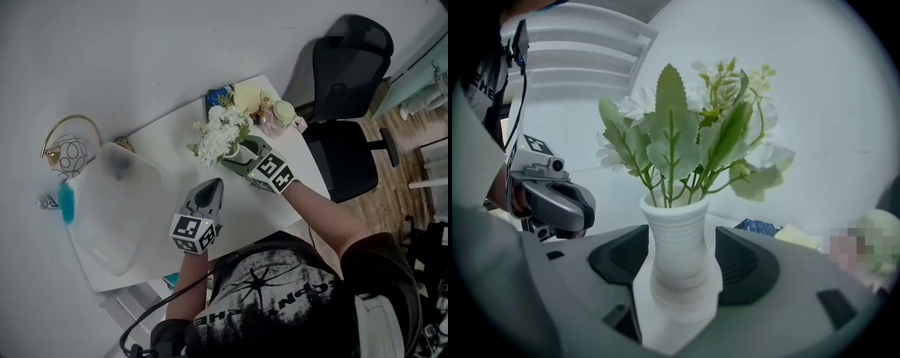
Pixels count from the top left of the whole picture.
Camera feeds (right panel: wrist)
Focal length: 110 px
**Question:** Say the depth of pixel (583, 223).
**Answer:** 7.8 centimeters.

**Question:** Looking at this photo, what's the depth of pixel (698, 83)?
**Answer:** 52.5 centimeters.

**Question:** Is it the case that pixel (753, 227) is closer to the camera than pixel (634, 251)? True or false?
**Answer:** False.

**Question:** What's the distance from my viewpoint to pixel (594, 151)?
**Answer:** 53.5 centimeters.

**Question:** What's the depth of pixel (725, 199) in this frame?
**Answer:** 40.8 centimeters.

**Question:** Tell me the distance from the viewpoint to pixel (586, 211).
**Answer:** 8.4 centimeters.

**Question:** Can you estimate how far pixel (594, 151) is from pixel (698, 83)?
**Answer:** 76.4 centimeters.

